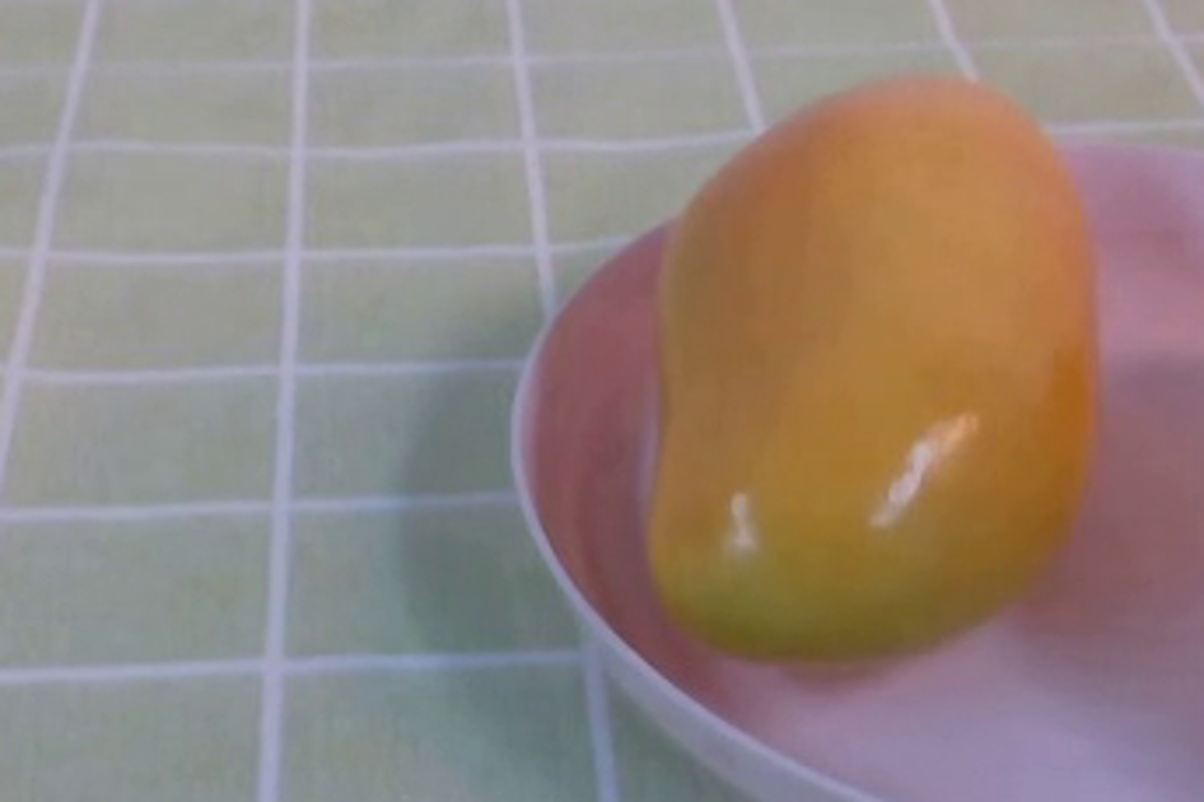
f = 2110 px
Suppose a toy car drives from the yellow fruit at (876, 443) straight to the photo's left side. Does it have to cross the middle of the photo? Yes.
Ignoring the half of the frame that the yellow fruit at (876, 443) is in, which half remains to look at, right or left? Left.
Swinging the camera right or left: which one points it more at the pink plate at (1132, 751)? Right.
